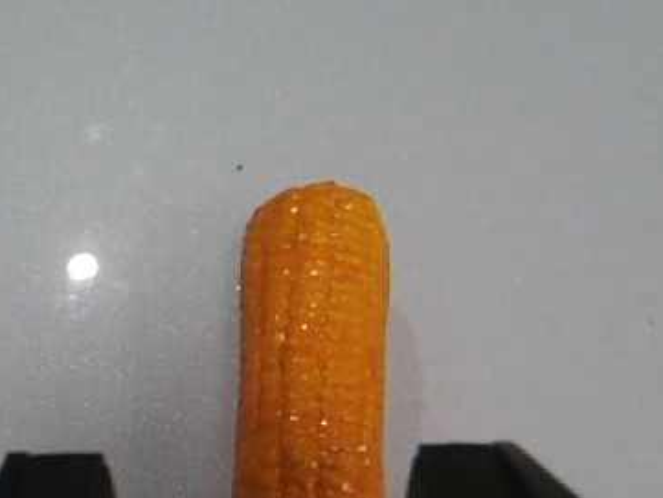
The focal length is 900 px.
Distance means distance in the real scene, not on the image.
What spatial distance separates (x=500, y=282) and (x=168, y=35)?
159 millimetres

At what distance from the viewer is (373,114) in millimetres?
334

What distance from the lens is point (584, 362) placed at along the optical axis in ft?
0.94

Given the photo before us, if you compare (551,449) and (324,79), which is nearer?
(551,449)

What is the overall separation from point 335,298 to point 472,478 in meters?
0.14

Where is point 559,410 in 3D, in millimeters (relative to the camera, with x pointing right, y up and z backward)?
(67, -48, -278)

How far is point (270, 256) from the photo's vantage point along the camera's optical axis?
252mm

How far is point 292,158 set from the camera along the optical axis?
0.32 meters

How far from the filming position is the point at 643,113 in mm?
339

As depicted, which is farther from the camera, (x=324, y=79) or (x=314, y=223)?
(x=324, y=79)

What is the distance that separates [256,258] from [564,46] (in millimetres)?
166

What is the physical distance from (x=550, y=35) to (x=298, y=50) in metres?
0.10

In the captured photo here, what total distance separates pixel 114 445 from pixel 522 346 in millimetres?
129

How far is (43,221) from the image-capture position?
304 mm

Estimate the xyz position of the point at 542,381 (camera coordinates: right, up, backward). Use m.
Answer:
(0.064, -0.040, -0.283)

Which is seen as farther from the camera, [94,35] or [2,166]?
[94,35]

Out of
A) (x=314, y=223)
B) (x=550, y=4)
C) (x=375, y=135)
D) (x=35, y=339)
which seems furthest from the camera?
(x=550, y=4)

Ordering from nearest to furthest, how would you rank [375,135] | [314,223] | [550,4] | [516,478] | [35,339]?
[516,478]
[314,223]
[35,339]
[375,135]
[550,4]

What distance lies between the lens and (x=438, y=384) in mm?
280

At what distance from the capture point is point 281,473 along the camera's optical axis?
219mm

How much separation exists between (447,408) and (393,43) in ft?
0.49

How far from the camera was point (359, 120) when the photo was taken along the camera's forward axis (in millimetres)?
332

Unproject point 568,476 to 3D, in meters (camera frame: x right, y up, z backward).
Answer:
(0.068, -0.066, -0.268)
